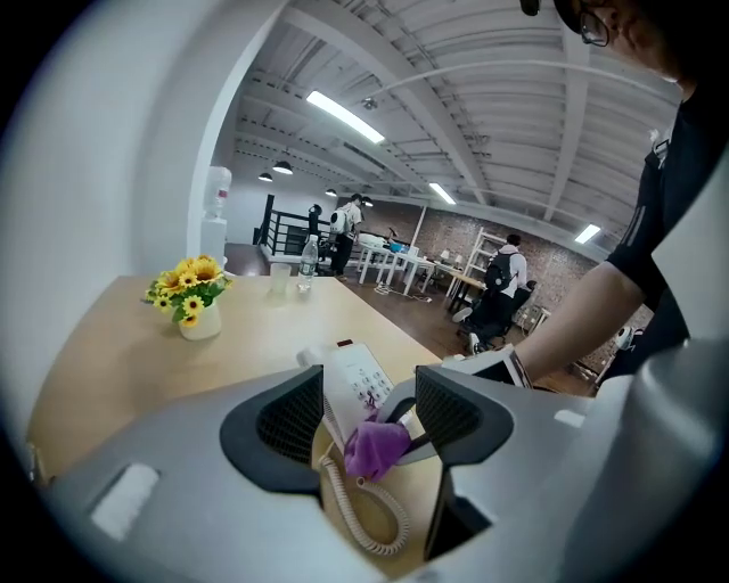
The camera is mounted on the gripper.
> Say the depth of the surface at <287, 366>. Report lengths in centimetres. Answer in JSON.
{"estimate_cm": 33.7}
> Give a pixel on the keypad, and its distance along the optical axis in centimetres. Answer in JSON.
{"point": [362, 385], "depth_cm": 29.8}
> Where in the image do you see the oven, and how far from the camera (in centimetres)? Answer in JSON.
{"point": null, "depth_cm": null}
> For the surface at <468, 216> and the surface at <355, 128>, how much farther from the camera is the first? Report lengths in centimetres. Answer in JSON.
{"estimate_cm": 226.0}
